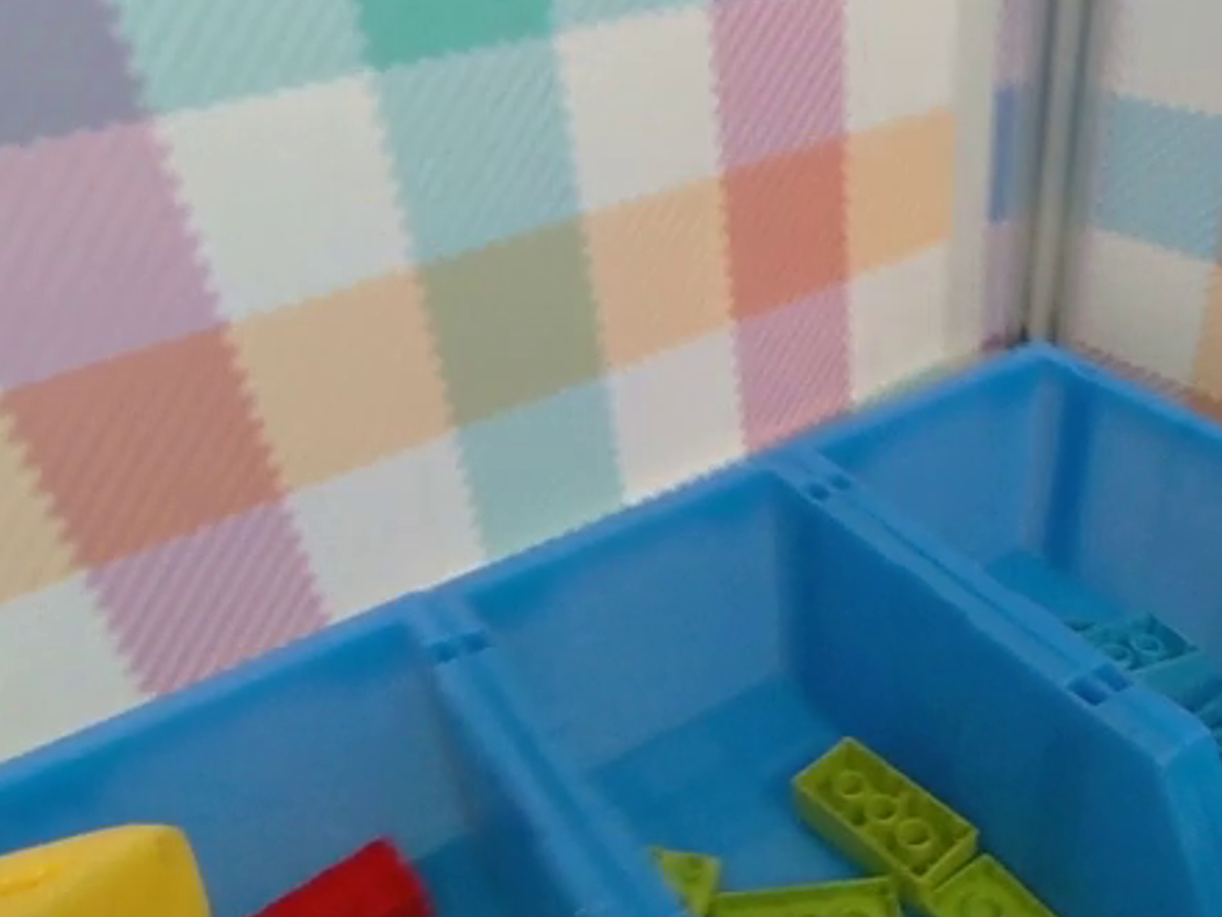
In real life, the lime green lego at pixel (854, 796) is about 69 millimetres long.
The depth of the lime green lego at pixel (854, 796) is 420 millimetres.
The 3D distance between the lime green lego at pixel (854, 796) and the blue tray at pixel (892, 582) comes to 91 millimetres.
